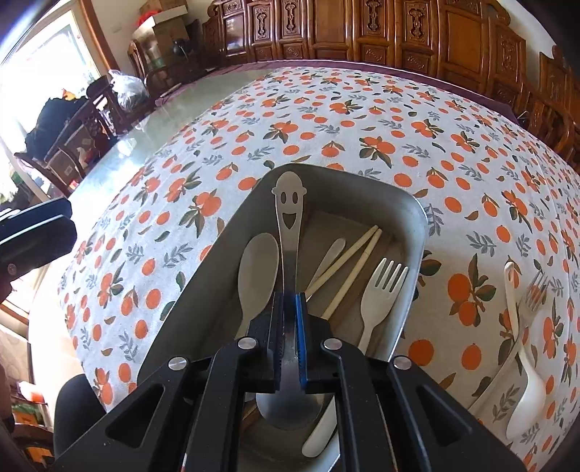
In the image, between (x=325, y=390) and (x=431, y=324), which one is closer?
(x=325, y=390)

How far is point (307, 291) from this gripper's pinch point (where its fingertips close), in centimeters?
3.9

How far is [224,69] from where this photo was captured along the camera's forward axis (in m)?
1.150

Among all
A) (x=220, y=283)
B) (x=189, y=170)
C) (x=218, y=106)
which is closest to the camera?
(x=220, y=283)

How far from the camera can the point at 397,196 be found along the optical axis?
0.140 m

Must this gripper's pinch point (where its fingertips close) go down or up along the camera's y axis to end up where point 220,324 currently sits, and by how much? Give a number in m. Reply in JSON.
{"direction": "down", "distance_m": 0.027}

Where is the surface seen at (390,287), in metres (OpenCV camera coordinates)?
(0.072, 0.029, 0.144)

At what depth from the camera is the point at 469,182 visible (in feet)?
0.638

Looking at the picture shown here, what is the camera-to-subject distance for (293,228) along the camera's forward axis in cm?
13.1

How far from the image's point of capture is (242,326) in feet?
0.515

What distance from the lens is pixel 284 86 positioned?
1.358 ft

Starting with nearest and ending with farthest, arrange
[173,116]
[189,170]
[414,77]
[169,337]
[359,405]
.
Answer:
[359,405], [169,337], [189,170], [173,116], [414,77]

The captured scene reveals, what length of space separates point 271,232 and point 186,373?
14.5 cm

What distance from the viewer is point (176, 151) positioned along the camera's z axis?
0.335 m

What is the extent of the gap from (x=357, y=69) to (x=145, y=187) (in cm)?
98.3

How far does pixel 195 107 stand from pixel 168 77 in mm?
1246

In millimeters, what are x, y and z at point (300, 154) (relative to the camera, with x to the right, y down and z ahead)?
(14, -110, 258)

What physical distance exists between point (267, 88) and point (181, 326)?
1.669ft

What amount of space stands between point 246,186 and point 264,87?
36.0 cm

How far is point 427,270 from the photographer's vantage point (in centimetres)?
15.8

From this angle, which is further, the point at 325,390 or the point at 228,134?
the point at 228,134

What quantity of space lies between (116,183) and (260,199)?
0.383m

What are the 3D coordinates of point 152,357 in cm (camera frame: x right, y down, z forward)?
(-8.5, 7.0, 10.8)

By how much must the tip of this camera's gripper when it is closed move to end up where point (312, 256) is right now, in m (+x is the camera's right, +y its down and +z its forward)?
(0.018, -0.027, 0.052)

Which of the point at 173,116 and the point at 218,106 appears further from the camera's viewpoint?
the point at 173,116

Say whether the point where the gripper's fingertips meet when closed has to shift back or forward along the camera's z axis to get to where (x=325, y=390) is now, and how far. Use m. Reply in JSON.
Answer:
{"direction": "back", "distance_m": 0.064}

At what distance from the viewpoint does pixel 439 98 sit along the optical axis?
31.8cm
